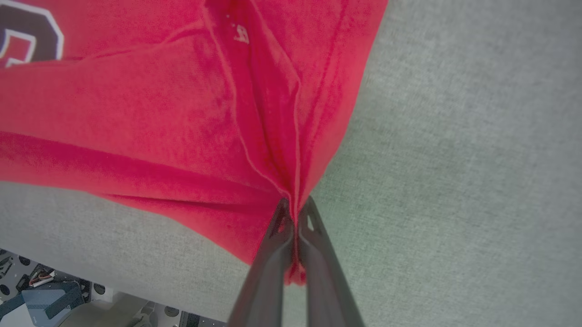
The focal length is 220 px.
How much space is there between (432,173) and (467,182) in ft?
0.064

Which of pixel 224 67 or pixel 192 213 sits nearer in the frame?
pixel 224 67

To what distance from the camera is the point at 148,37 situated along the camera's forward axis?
10.1cm

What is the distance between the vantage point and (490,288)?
0.131m

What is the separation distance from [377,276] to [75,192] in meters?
0.191

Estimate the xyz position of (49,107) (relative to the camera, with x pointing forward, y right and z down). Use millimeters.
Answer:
(109, -123, -28)

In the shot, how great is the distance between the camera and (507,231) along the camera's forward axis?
0.397 feet

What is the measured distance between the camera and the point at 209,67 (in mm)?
101

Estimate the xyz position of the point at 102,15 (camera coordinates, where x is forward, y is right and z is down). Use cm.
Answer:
(10.0, -8.7, -6.9)

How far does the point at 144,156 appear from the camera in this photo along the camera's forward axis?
117 millimetres

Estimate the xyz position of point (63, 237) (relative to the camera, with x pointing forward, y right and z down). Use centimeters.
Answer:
(14.6, -15.4, 5.1)

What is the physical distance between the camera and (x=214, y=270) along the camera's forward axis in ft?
0.469

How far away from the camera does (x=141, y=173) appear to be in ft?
0.387

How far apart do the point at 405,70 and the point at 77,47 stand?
15.8 centimetres

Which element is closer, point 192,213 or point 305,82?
point 305,82

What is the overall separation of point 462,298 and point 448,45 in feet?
0.474

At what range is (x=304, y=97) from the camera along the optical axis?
0.330 ft

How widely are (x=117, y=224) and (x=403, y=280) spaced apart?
0.179m

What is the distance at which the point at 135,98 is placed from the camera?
0.353 ft
